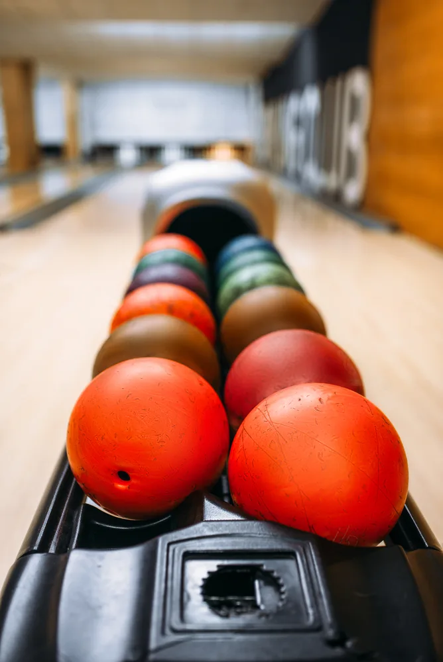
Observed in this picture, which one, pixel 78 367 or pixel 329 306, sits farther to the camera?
pixel 329 306

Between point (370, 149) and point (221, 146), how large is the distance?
10.8 metres

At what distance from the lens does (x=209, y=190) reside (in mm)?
2221

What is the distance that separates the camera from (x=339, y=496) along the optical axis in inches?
28.0

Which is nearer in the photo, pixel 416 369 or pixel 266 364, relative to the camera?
pixel 266 364

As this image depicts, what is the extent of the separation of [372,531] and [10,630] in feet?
1.35

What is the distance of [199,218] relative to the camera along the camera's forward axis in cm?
263

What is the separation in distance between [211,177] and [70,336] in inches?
32.4

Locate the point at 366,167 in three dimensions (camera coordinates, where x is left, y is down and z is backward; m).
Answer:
(-1.14, -1.28, -4.80)

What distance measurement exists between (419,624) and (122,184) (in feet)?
26.6

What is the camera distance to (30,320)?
7.07 ft

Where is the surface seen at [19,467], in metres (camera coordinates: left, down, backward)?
(0.40, 0.27, -1.22)

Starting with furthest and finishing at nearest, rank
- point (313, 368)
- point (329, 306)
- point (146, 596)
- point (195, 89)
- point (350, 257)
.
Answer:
point (195, 89), point (350, 257), point (329, 306), point (313, 368), point (146, 596)

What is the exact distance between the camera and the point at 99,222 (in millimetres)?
4672

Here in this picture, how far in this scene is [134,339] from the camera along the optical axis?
114cm

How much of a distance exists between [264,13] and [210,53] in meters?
3.07

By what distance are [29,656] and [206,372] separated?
0.66 m

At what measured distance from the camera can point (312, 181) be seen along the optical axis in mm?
6875

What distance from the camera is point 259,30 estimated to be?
6.71 metres

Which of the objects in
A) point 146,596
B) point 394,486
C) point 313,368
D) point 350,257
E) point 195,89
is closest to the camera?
point 146,596

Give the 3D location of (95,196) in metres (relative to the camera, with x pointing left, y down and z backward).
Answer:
(1.37, -1.45, -6.63)

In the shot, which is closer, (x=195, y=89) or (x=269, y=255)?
(x=269, y=255)

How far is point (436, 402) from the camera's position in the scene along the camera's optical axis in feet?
4.99
